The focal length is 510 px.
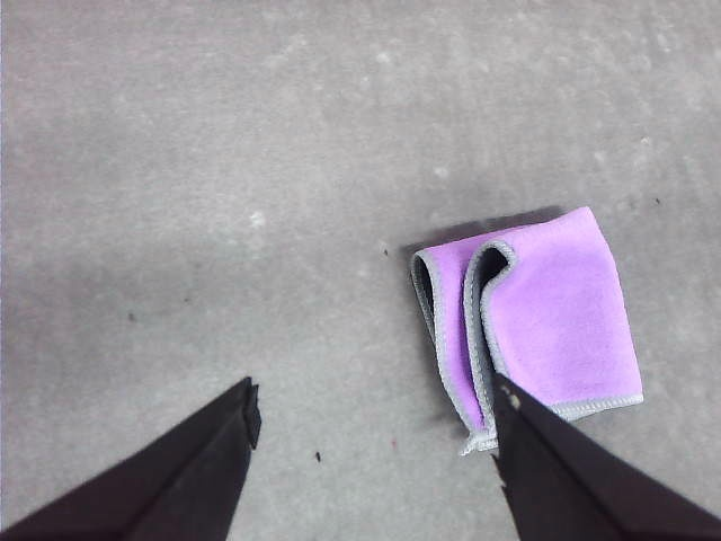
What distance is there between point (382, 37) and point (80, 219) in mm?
230

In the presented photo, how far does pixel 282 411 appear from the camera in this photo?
0.28 metres

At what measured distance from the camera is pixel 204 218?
29.9 cm

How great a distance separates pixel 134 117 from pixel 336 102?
12.3cm

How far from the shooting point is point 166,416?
0.27 metres

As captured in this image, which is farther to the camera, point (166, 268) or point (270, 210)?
point (270, 210)

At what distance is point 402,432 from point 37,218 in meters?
0.23

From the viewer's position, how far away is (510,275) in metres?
0.30

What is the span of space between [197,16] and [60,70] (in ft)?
0.29

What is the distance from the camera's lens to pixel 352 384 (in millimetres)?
297

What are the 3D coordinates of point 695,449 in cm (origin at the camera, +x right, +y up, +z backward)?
(21.5, -12.1, -34.5)

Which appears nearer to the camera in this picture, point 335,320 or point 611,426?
point 335,320

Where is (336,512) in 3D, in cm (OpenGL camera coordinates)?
(-2.1, -13.1, -27.8)

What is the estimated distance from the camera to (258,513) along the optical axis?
268 millimetres

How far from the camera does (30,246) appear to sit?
0.891 feet

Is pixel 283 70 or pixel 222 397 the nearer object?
pixel 222 397

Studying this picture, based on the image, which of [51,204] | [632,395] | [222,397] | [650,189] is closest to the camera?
[222,397]

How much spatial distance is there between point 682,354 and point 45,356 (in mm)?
393

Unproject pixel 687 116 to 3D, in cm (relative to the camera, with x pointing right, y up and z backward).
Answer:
(25.5, 12.5, -42.0)

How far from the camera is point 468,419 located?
0.961ft

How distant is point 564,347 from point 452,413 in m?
0.09

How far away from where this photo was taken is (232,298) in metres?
0.29

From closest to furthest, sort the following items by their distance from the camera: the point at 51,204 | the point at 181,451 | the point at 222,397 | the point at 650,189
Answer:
the point at 181,451
the point at 222,397
the point at 51,204
the point at 650,189
